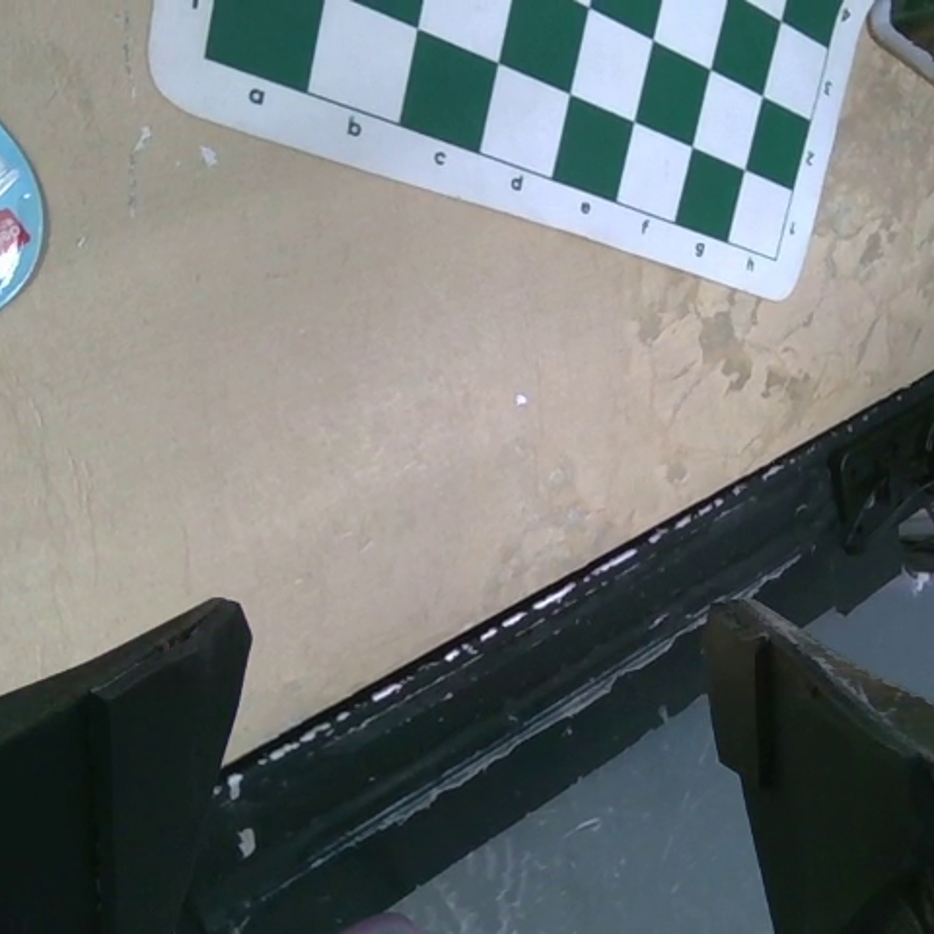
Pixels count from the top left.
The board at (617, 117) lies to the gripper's right.
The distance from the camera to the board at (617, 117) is 38.2 centimetres.
